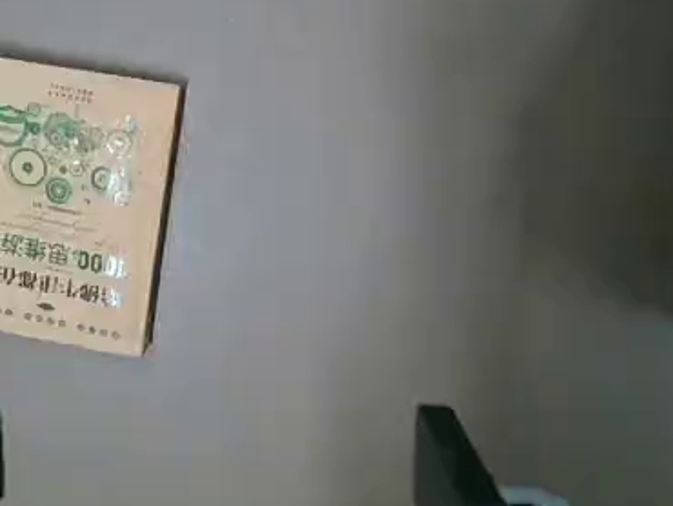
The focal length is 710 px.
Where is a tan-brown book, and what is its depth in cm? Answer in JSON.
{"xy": [68, 150], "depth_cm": 56.7}
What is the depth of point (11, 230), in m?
0.586
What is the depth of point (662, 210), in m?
0.552
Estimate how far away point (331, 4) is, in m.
0.539
